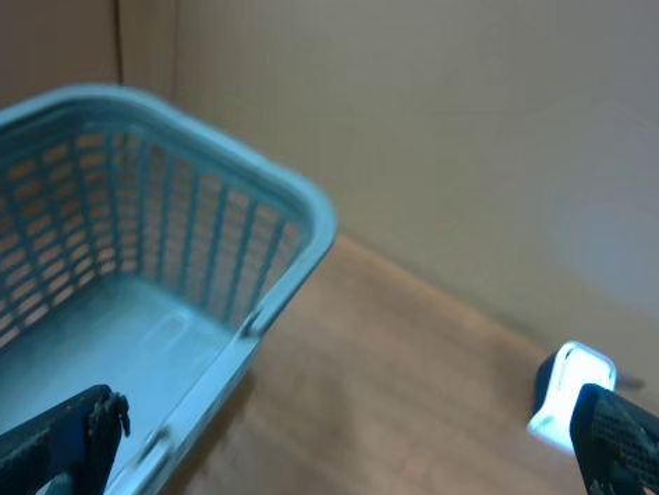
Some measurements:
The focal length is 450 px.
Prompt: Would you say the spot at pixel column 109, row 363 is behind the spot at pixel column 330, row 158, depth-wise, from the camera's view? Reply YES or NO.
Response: NO

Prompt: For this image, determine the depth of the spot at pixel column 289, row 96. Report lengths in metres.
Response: Its depth is about 0.731m.

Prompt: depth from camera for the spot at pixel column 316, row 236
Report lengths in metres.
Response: Its depth is about 0.396m.

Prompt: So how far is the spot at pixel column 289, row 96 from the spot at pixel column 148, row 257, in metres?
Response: ~0.337m

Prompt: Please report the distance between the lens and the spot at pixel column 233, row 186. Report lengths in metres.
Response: Depth: 0.464m.

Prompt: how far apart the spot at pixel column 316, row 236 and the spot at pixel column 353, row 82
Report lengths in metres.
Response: About 0.361m apart.

